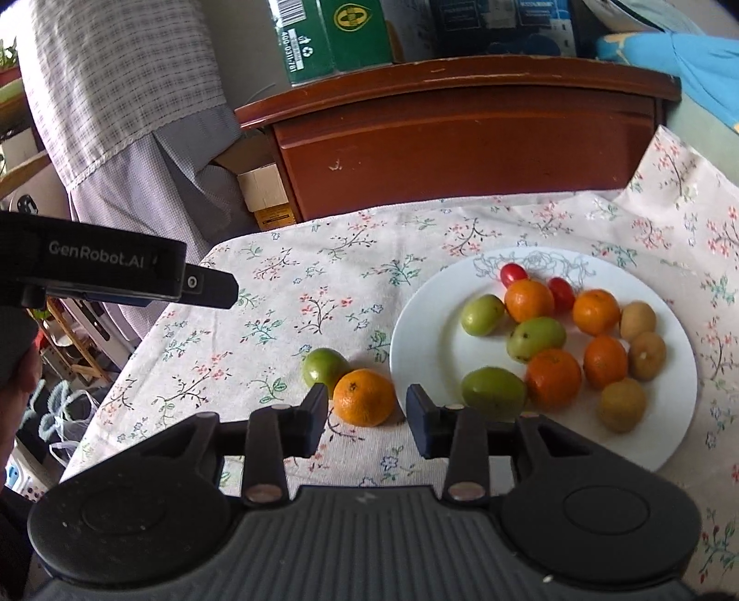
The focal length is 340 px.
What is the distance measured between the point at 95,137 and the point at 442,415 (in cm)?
62.3

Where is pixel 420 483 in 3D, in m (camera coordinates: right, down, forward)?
(0.028, 0.087, 0.156)

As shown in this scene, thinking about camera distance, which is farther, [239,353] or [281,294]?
[281,294]

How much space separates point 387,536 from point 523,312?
0.607 ft

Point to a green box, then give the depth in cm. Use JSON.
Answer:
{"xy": [333, 36], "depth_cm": 25.2}

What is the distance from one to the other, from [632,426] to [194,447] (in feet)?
0.61

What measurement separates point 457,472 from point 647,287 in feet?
0.79

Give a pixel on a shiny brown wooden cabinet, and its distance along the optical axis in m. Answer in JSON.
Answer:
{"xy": [462, 138], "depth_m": 0.310}

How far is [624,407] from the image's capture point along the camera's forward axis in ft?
0.42

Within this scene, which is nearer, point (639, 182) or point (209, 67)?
point (639, 182)

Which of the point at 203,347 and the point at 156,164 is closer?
the point at 203,347

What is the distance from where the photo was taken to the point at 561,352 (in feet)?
0.53

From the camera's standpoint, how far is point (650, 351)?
145 millimetres

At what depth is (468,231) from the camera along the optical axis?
0.31m

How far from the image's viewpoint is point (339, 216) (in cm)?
39.6

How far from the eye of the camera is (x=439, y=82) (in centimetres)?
26.2

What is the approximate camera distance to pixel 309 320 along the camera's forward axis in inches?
11.07

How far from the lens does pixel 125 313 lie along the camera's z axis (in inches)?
21.66

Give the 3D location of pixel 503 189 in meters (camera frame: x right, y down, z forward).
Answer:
(0.153, -0.133, 0.341)
